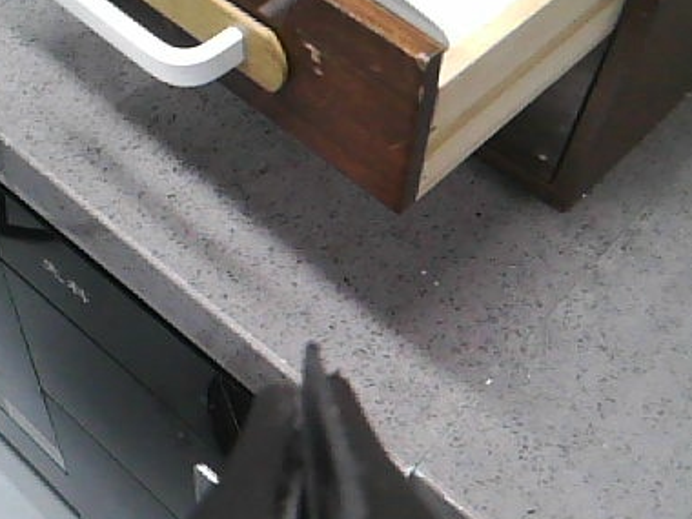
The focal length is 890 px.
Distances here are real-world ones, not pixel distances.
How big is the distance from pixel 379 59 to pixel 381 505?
218 mm

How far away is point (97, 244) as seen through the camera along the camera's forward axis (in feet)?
1.589

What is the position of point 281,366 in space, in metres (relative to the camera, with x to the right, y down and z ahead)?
(-0.030, 0.050, 0.420)

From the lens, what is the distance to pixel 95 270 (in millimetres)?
570

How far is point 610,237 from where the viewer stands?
479 millimetres

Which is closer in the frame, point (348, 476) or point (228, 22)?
point (348, 476)

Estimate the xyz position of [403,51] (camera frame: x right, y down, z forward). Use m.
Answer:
(0.018, -0.064, 0.273)

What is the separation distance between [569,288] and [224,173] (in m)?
0.188

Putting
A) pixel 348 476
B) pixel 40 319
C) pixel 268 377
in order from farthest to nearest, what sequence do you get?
pixel 40 319, pixel 268 377, pixel 348 476

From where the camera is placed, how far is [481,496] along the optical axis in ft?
1.269

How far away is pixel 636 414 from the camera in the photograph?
0.418m

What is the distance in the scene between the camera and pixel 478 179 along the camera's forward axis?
494 mm

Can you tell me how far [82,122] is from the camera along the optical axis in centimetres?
49.5

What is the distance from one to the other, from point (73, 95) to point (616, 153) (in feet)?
1.001

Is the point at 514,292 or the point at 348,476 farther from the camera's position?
the point at 514,292

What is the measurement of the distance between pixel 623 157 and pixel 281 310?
0.220m

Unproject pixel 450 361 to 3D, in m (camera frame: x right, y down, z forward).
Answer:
(0.048, 0.047, 0.424)

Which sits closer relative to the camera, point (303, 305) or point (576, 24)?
point (576, 24)

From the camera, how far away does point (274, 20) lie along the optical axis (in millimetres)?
313

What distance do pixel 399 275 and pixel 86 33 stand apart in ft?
0.830

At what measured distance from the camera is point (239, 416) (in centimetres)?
54.8

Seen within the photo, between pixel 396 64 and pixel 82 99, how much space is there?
11.16 inches

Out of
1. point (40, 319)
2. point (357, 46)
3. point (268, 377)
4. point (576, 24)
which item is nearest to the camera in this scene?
point (357, 46)
